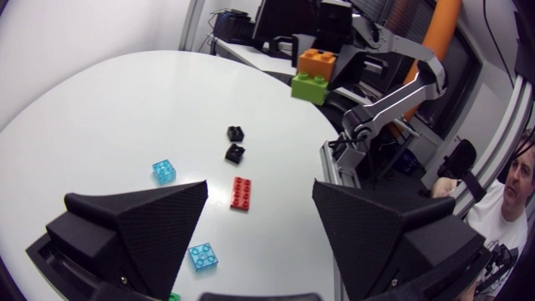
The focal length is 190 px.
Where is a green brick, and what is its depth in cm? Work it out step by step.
Pixel: (309, 88)
Edge pixels: (291, 83), (325, 92)
Size in the image = √((325 − 291)² + (92 − 83)²) = 35 px
Real size ≈ 3.1 cm
Distance = focal length × real size / size in the image = 190 × 3.1 / 35 = 16.8 cm
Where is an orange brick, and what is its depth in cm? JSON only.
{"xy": [314, 62], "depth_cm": 15.8}
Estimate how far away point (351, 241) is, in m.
0.067
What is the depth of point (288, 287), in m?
0.211
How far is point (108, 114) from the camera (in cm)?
34.8
